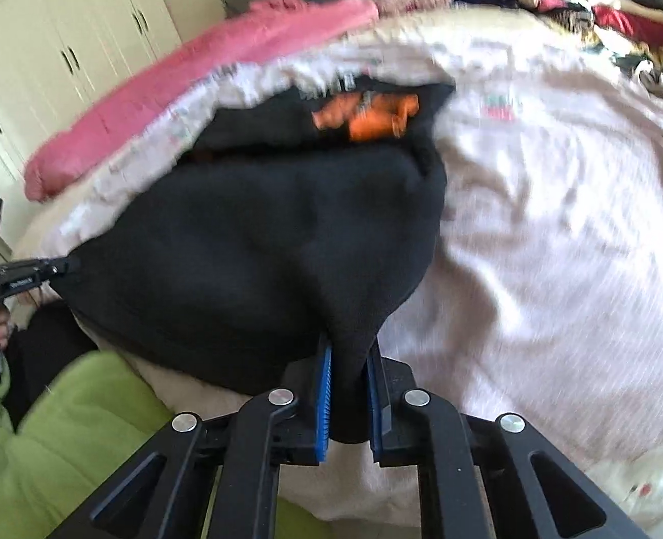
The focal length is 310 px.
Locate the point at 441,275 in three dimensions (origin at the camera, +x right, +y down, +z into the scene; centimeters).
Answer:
(6.7, 0.4, 18.2)

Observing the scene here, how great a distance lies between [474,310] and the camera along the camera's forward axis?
0.156 meters

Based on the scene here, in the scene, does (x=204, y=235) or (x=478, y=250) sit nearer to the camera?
(x=478, y=250)

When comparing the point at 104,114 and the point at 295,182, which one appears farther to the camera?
the point at 104,114

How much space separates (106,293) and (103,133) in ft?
3.315

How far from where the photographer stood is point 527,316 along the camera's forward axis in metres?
0.141

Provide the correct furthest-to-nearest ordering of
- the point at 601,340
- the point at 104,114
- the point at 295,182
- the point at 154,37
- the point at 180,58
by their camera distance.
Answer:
1. the point at 154,37
2. the point at 180,58
3. the point at 104,114
4. the point at 295,182
5. the point at 601,340

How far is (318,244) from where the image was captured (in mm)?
207

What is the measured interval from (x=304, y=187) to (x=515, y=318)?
7.66 inches

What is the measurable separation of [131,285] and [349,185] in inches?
7.94

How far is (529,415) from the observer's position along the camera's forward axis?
12.0cm

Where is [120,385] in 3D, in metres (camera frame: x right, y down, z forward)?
(-0.209, 0.115, 0.241)

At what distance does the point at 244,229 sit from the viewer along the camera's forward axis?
0.829 feet

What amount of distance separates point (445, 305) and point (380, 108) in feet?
0.824

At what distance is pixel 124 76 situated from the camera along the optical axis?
1782 mm

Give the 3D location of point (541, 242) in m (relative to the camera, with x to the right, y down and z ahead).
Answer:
(0.135, -0.017, 0.167)

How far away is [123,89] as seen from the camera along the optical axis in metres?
1.018

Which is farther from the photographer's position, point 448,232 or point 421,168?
point 421,168

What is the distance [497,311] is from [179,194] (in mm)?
326

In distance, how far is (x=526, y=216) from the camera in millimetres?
180

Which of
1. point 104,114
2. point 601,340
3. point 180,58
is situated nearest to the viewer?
point 601,340

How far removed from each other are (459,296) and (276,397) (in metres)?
0.129

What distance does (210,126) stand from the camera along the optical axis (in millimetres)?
421
